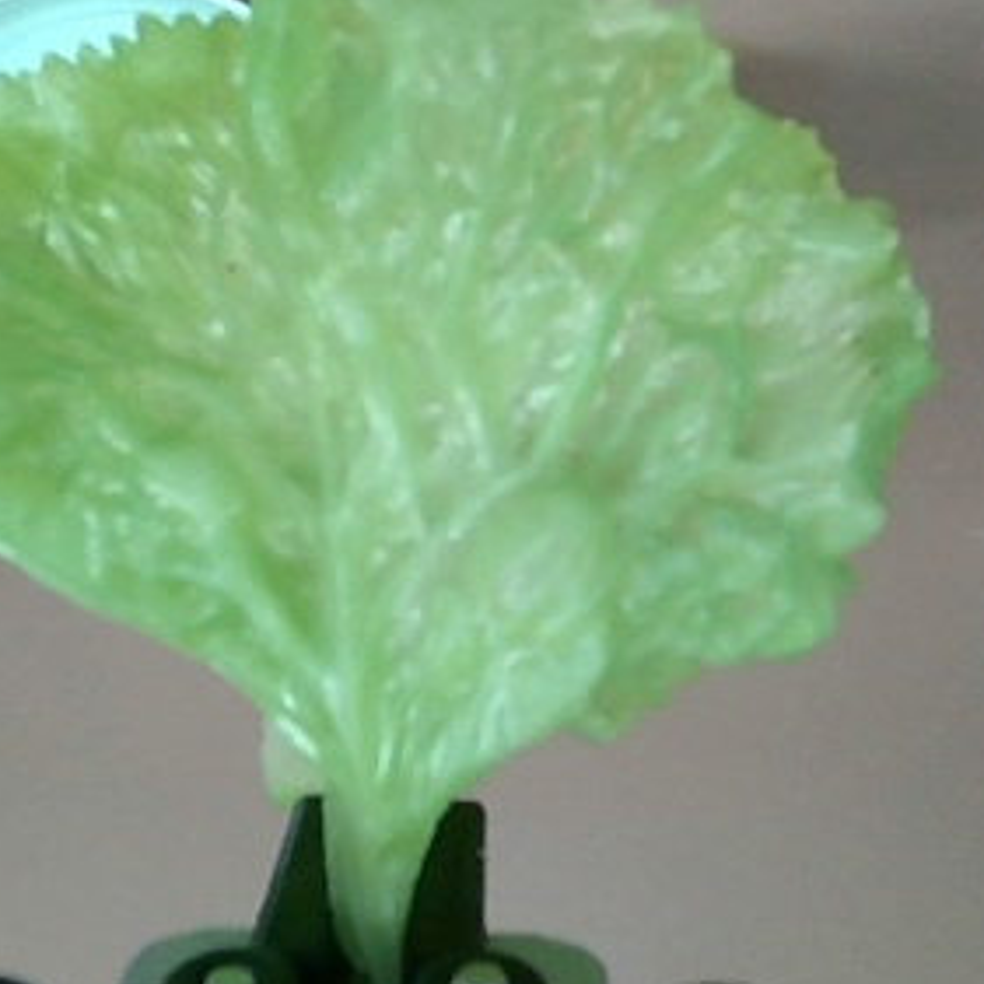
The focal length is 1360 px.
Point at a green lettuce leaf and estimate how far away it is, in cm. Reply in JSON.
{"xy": [393, 334], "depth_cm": 12.9}
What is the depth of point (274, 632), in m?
0.13
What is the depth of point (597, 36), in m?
0.13
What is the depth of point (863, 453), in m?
0.14
